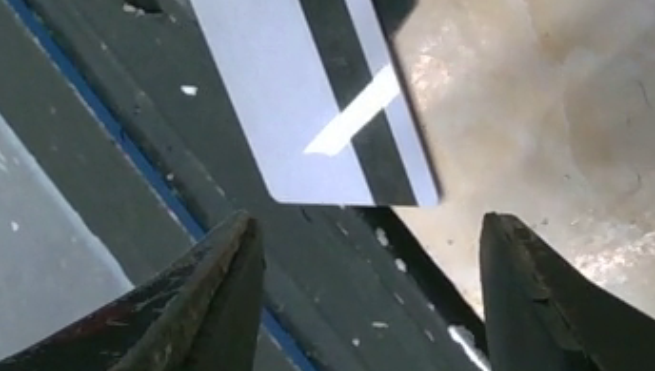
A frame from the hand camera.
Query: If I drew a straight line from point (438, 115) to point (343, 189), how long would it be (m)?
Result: Roughly 0.038 m.
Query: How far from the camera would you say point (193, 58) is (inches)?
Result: 8.3 in, roughly.
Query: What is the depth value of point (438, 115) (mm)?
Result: Roughly 167 mm from the viewpoint.
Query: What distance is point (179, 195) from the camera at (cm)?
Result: 24.7 cm.
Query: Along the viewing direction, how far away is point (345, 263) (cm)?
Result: 21.2 cm, roughly.
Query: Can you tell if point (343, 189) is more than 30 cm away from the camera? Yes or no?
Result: No.
